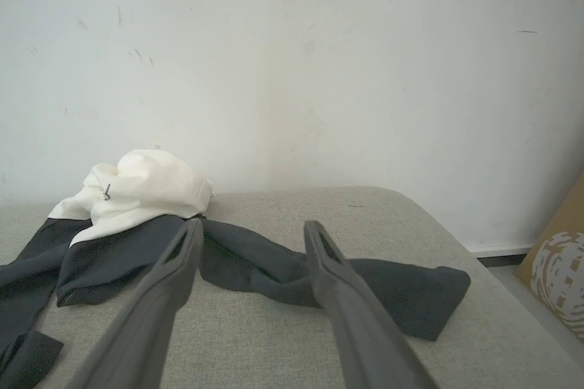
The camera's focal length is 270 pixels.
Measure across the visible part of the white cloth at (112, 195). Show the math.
Physical size ≈ 18.3 cm
Edges: (53, 209), (200, 175)
Size in the image = √((200 - 53)² + (209 - 175)²) = 151 px
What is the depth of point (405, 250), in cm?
30.3
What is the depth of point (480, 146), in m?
0.521
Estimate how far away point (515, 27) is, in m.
0.405
